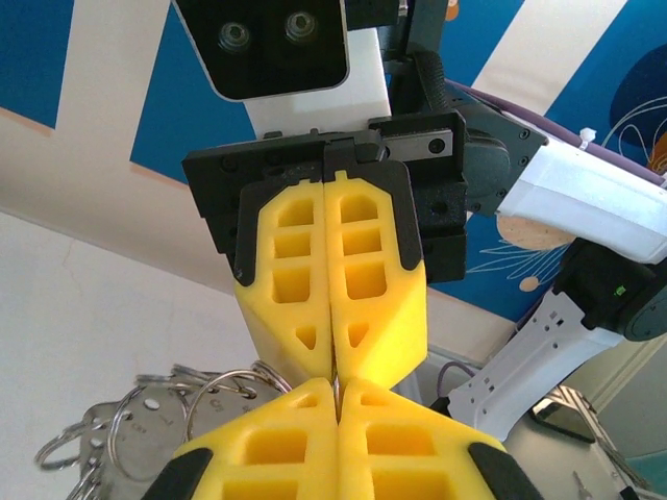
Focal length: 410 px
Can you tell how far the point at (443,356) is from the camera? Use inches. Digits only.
33
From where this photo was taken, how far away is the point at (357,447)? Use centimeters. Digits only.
6
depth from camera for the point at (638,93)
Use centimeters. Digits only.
60
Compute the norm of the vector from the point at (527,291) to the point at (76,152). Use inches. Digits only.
32
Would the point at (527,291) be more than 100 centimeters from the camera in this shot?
no
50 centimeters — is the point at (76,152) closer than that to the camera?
no
